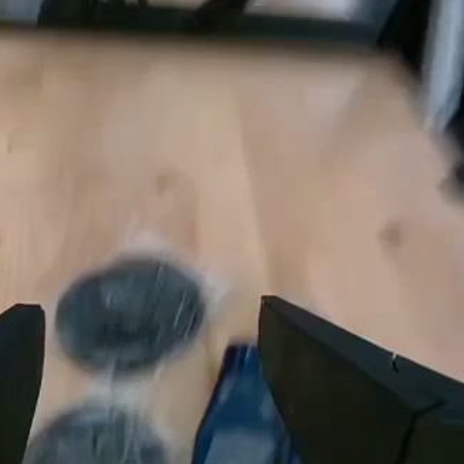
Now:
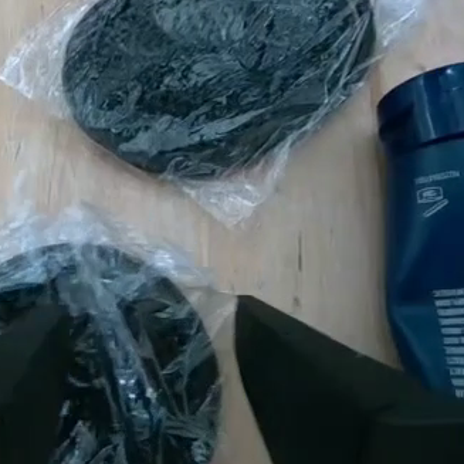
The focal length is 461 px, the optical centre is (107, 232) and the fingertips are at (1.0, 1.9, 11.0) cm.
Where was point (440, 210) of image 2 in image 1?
[224, 403]
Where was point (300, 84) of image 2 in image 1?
[167, 334]
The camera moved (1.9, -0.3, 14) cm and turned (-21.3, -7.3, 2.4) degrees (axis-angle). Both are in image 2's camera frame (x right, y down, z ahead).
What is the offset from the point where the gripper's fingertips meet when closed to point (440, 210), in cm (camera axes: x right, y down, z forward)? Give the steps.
In image 1: (224, 403)
Lens distortion: small
Without the rotation = (224, 403) rotated by (21.3, 7.3, -2.4) degrees = (283, 221)
Parallax in x = 283 − 440 = -157 px
Pixels from centre = 283 − 107 = 176 px
Depth = (focal length × move right − pixels from centre × move ahead) ÷ parallax = (461 × 1.9 − 176 × 14) ÷ (-157) = (875.9 − 2464) ÷ (-157) = -1588.1 ÷ (-157) = 10.1 cm
Right of the camera = (x − centre x) × depth ÷ focal length = (440 − 107) × 10.1 ÷ 461 = 7.3 cm
Down from the camera = (y − centre y) × depth ÷ focal length = (210 − 232) × 10.1 ÷ 461 = -0.5 cm
Offset = (right, down, depth) − fingertips = (7.3, -0.5, 10.1) − (1.0, 1.9, 11.0) = (6.3, -2.4, -0.9) cm
If I closed now, would that point be between the fingertips? no
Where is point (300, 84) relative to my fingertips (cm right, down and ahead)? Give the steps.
In image 1: (167, 334)
Lens distortion: small
Without the rotation = (167, 334) rotated by (21.3, 7.3, -2.4) degrees = (228, 157)
Parallax in y = 157 − 84 = 73 px
Pixels from centre = 157 − 232 = -75 px
Depth = (focal length × move down − pixels from centre × move ahead) ÷ parallax = (461 × (-0.3) − (-75) × 14) ÷ 73 = (-138.3 − (-1050)) ÷ 73 = 911.7 ÷ 73 = 12.5 cm
Right of the camera = (x − centre x) × depth ÷ focal length = (300 − 107) × 12.5 ÷ 461 = 5.2 cm
Down from the camera = (y − centre y) × depth ÷ focal length = (84 − 232) × 12.5 ÷ 461 = -4.0 cm
Offset = (right, down, depth) − fingertips = (5.2, -4.0, 12.5) − (1.0, 1.9, 11.0) = (4.2, -5.9, 1.5) cm
If I closed now, would that point be between the fingertips? no
